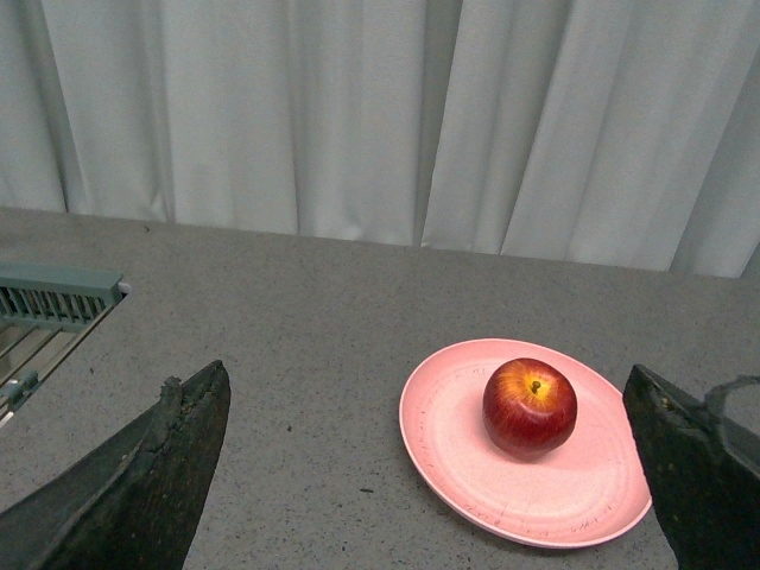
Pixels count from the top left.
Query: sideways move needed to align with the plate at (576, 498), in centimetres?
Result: Right: 15.3 centimetres
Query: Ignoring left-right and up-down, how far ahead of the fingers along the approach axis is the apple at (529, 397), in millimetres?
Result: 214 millimetres
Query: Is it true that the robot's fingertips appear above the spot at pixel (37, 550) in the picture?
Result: Yes
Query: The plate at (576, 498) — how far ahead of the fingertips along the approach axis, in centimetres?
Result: 17.3 centimetres
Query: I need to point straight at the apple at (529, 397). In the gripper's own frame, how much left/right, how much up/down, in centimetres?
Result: Right: 11.3 centimetres, down: 20.1 centimetres
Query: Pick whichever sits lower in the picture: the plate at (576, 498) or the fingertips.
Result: The plate at (576, 498)
